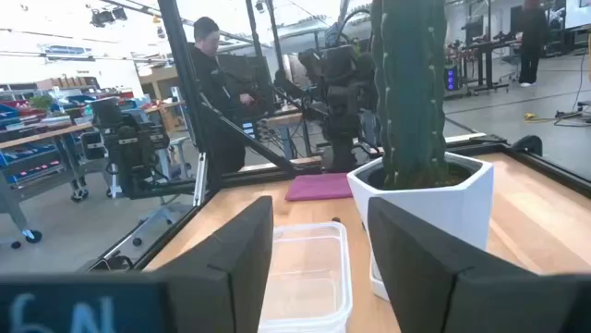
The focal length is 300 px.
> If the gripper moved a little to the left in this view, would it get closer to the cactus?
No
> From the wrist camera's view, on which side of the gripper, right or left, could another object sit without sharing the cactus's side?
Left
